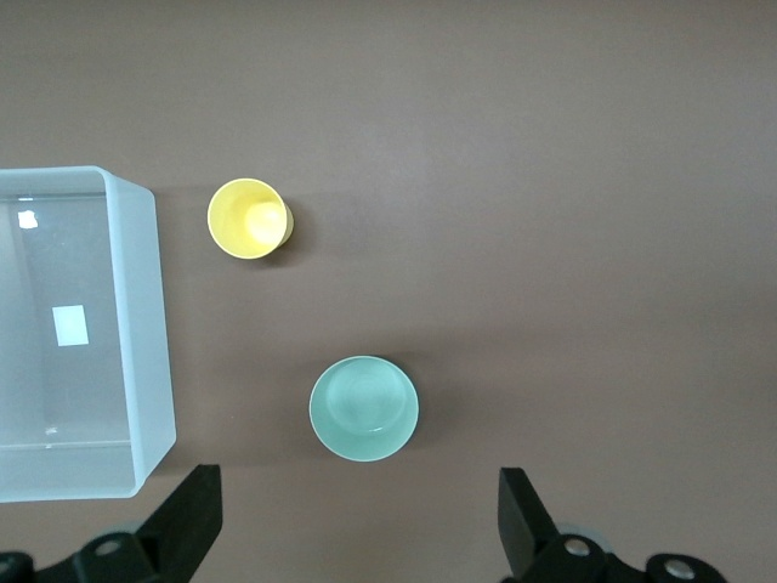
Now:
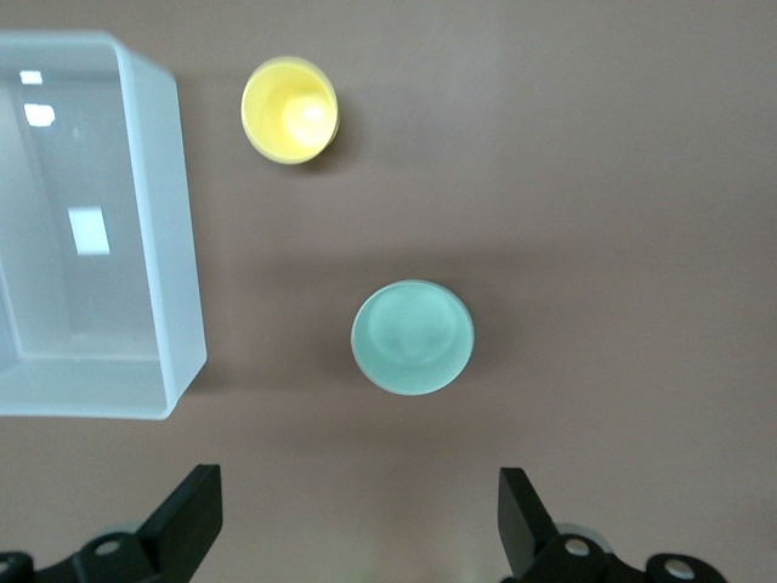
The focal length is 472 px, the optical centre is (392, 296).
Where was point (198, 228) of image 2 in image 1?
[170, 318]
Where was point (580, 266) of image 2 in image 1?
[510, 335]
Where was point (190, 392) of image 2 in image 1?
[158, 473]
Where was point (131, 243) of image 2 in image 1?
[108, 334]
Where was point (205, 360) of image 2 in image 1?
[174, 440]
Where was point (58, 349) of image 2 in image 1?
[32, 438]
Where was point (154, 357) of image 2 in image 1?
[125, 439]
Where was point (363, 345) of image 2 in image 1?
[321, 418]
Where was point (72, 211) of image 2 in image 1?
[56, 310]
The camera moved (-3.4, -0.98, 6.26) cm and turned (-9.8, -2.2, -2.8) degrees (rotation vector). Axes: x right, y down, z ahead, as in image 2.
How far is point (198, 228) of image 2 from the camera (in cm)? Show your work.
In image 1: (170, 318)
Lens distortion: small
With the camera's turn undone = (170, 318) rotated by (9.8, 2.2, 2.8) degrees = (191, 227)
Shift in x = 191 - 198 = -7 px, too small to triangulate
Depth ≈ 48.4 cm
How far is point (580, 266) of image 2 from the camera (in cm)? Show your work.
In image 1: (510, 335)
Lens distortion: small
With the camera's turn undone = (510, 335) rotated by (9.8, 2.2, 2.8) degrees = (529, 260)
Shift in x = 529 - 580 = -51 px
Pixels from centre = 529 - 392 = 137 px
Depth = (focal length * move right - pixels from centre * move ahead) / shift = (472 * (-3.4) - 137 * 6.26) / (-51) = (-1604.8 - 857.62) / (-51) = -2462.42 / (-51) = 48.3 cm
